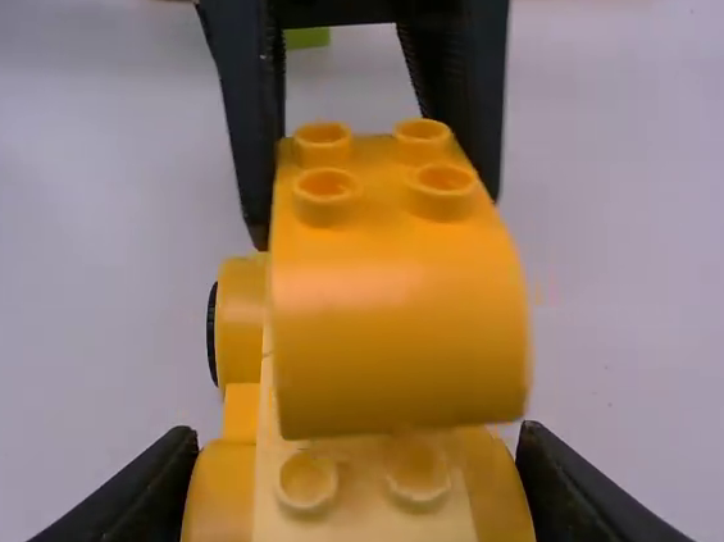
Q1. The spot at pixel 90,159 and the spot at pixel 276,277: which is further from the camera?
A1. spot at pixel 90,159

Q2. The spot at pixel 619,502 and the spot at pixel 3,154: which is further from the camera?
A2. spot at pixel 3,154

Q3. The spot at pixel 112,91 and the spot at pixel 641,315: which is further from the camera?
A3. spot at pixel 112,91

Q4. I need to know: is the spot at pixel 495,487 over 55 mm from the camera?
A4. yep

